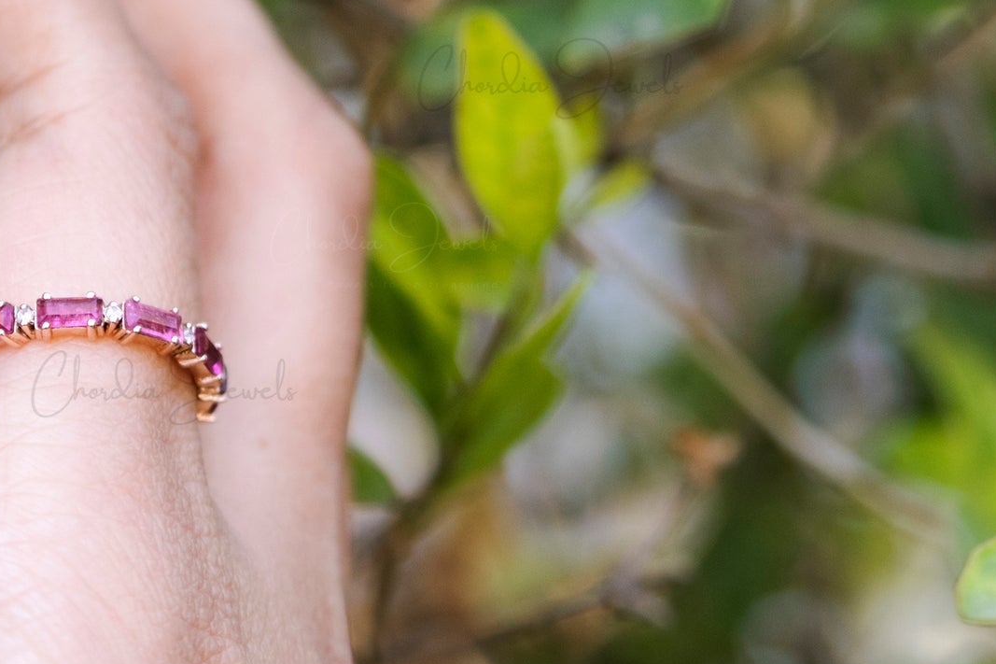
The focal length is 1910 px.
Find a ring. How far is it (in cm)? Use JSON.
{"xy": [88, 325], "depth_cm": 13.2}
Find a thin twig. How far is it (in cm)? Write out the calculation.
Position in the image: (770, 400)
Edges: (566, 233), (932, 537)
Apparent span = √((932 − 566)² + (537 − 233)²) = 476 px
True span ≈ 5.2 cm
Depth = focal length × true span / apparent span = 1910 × 5.2 / 476 = 20.9 cm
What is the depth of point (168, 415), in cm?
13.6
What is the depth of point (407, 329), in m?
0.166
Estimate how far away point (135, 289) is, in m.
0.137
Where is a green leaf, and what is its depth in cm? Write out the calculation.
Position in the image: (508, 131)
Edges: (483, 12), (532, 249)
Apparent span = √((532 − 483)² + (249 − 12)²) = 242 px
True span ≈ 2.0 cm
Depth = focal length × true span / apparent span = 1910 × 2.0 / 242 = 15.8 cm
